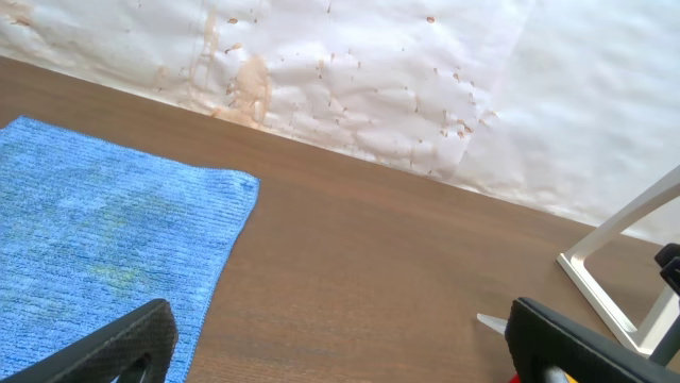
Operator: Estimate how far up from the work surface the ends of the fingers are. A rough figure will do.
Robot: The drop is 170 millimetres.
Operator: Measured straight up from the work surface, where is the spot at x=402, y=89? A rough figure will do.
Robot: It's 136 millimetres up.
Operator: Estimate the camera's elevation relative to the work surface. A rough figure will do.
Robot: It's 247 millimetres up.
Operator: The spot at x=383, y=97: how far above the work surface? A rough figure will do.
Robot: Its height is 115 millimetres.
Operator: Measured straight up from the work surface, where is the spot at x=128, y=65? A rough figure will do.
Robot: It's 43 millimetres up.
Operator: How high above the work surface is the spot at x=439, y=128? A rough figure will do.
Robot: It's 92 millimetres up.
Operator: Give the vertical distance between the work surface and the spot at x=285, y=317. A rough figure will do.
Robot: Its height is 0 millimetres.
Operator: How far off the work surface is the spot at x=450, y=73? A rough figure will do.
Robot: It's 184 millimetres up.
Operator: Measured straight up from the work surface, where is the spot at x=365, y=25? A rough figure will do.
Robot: It's 210 millimetres up.
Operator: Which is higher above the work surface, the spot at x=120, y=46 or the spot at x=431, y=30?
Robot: It's the spot at x=431, y=30.
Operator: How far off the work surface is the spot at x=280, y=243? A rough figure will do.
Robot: Its height is 0 millimetres.
